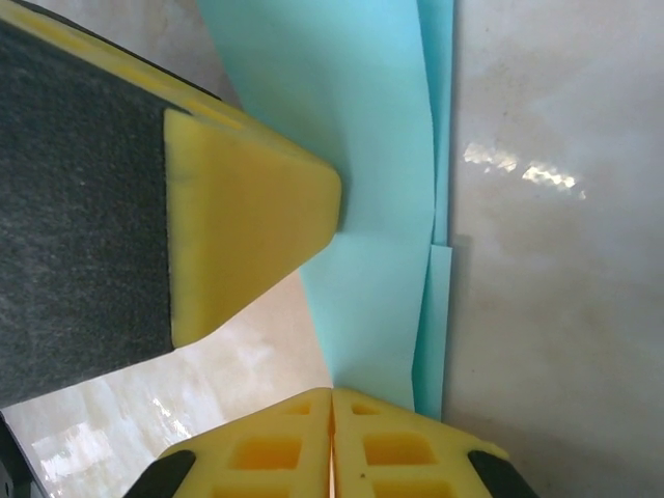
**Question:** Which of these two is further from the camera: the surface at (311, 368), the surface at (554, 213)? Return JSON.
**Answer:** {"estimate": "surface at (311, 368)"}

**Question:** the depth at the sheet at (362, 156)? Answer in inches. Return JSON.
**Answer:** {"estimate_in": 3.2}

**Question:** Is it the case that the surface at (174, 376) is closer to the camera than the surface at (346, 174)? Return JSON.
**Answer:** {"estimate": false}

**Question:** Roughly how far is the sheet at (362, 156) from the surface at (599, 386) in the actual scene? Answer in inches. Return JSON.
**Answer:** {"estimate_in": 2.2}

